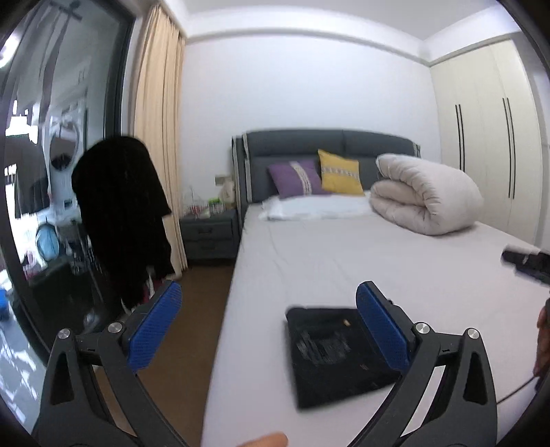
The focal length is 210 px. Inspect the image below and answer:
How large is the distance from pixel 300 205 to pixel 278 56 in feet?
4.400

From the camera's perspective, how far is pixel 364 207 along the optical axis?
143.2cm

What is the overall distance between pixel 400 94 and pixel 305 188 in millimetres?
1483

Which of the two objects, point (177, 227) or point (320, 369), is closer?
point (320, 369)

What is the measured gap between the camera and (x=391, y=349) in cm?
6.9

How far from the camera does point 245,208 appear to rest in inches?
67.97

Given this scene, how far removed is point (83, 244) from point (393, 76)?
8.980 ft

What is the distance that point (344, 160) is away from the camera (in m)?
1.689

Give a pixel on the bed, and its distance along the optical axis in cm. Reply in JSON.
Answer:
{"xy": [343, 261], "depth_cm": 78.4}

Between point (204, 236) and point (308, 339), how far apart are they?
129.3 cm

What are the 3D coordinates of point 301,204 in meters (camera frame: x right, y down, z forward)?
(0.227, -0.136, 1.433)

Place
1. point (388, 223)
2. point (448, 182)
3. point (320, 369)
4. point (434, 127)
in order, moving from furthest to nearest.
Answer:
point (434, 127), point (388, 223), point (448, 182), point (320, 369)

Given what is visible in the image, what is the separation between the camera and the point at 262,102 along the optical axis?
1585mm

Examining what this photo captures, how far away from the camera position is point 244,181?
1.694 meters

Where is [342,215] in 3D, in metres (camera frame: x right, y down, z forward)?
(0.496, -0.064, 1.377)

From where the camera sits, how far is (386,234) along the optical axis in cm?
103.3

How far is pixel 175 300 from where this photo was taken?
0.343 ft

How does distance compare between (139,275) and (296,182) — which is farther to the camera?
(296,182)
